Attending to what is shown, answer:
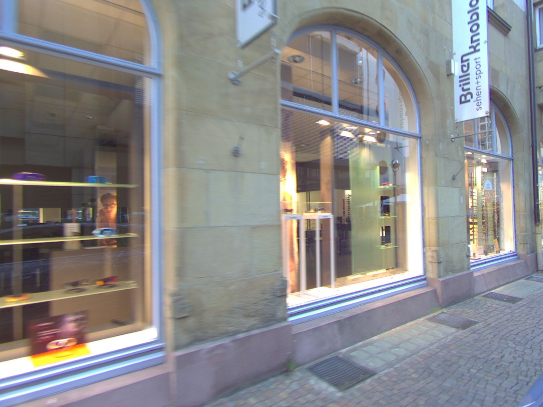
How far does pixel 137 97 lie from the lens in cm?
286

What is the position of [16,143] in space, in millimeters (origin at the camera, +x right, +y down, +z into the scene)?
(-6945, -1565, 9540)

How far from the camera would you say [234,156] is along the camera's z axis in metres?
2.88

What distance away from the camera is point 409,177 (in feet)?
17.3

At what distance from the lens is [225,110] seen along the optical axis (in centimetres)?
284

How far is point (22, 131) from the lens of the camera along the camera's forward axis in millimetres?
8227

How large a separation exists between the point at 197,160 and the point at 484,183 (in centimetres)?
662

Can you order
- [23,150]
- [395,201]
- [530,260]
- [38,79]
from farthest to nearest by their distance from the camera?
[23,150] → [530,260] → [395,201] → [38,79]

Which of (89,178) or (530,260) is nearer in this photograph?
(89,178)

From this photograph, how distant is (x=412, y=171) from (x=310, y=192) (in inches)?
292

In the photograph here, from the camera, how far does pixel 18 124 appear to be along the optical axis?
24.9ft

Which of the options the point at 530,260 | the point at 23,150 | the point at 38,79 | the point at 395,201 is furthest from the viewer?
the point at 23,150

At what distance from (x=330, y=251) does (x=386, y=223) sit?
7.24 meters

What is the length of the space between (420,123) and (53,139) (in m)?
8.92

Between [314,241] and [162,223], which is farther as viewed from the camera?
[314,241]

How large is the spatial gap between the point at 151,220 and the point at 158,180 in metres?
0.30

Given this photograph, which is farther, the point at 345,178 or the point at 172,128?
the point at 345,178

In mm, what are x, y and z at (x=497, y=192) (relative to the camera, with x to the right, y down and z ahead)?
(5180, -247, 7451)

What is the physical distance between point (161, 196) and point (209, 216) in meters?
0.40

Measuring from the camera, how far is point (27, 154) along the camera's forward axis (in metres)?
10.5

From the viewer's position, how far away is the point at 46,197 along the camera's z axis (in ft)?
35.2

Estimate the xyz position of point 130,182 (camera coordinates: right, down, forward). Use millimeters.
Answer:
(-1111, -159, 2731)

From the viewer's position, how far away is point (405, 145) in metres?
5.32
